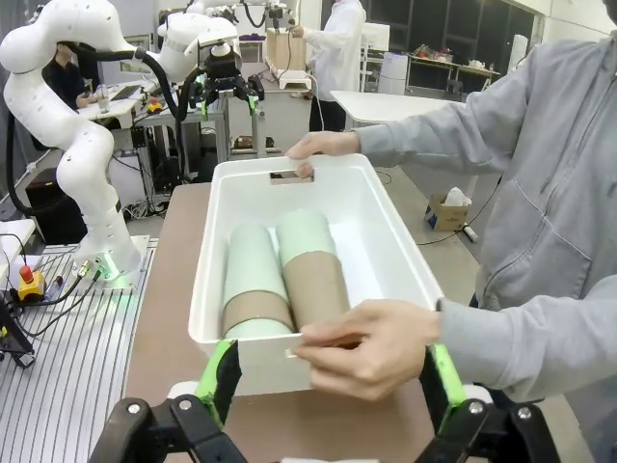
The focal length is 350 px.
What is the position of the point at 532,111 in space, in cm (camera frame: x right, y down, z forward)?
(38.2, -22.6, 47.5)

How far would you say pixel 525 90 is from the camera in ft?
1.578

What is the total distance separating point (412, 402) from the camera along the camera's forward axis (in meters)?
0.512

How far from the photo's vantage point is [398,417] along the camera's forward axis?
49.1 cm

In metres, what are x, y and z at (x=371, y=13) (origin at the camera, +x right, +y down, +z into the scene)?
(1.117, -4.069, 5.137)

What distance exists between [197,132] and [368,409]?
2.546 meters

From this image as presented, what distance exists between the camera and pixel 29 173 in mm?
3209

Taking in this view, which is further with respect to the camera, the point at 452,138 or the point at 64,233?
the point at 64,233

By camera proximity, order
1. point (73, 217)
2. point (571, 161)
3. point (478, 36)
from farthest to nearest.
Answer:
point (478, 36) → point (73, 217) → point (571, 161)

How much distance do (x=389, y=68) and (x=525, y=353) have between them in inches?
185.12

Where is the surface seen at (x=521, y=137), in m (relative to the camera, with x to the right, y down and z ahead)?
(0.379, -0.190, 0.518)

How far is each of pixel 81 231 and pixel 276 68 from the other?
1773mm

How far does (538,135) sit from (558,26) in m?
6.618

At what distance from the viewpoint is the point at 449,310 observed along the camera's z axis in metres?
0.286

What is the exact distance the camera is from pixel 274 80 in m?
2.120

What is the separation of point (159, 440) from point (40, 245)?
2.675 m

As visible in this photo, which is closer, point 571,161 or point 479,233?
point 571,161

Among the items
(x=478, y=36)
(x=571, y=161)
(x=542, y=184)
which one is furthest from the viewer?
(x=478, y=36)

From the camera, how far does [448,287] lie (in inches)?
78.97

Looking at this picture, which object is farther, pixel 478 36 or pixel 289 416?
pixel 478 36

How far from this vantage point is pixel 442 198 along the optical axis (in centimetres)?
246.0

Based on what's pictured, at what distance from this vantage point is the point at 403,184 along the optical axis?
118.72 inches

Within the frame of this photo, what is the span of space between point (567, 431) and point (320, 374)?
72.31 inches
